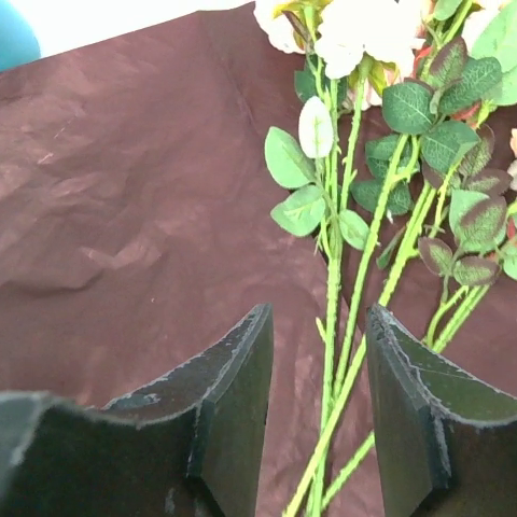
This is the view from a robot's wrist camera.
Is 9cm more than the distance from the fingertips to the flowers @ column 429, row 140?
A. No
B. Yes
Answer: A
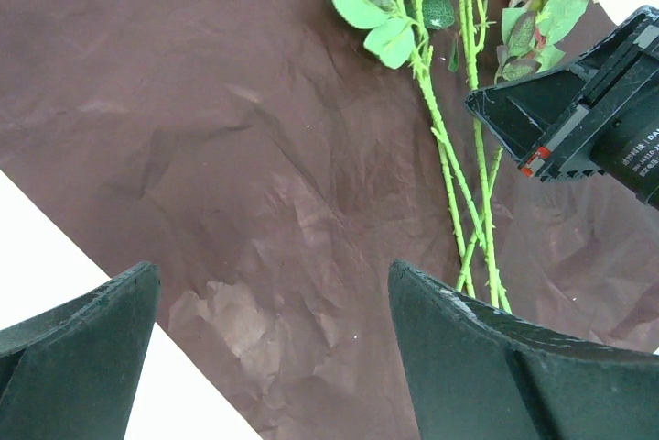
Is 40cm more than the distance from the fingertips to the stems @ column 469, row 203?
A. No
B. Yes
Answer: B
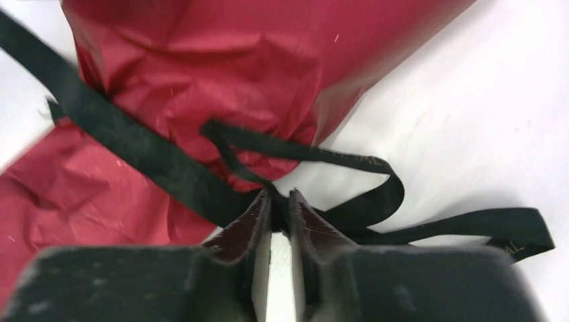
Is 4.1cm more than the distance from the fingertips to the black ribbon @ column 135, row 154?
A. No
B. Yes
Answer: A
